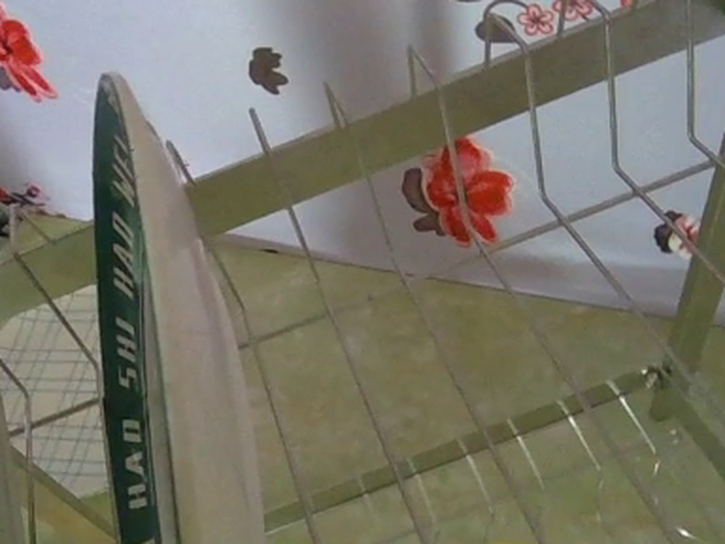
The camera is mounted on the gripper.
In this picture, how far from the camera is the spot at (291, 380)? Reply in plain English.

Roughly 63.4 cm.

Is the spot at (616, 48) farther from the camera than the spot at (225, 84)? Return a boolean.

False

Find the distance between the spot at (89, 318) and the spot at (225, 84). Reply in plain English.

Around 28.3 cm.

Does the spot at (236, 95) appear closer to the camera than the spot at (89, 318) in this picture? Return a boolean.

True

What's the depth of the spot at (535, 223) in this frame? Reply in plain English.

58.2 cm.

What's the depth to the spot at (384, 503)? Reply in plain English.

Looks like 52.4 cm.

If I drew a straight line from the spot at (236, 95) to the spot at (535, 223), how long would it be? Reply in plain English.

It comes to 25.3 cm.

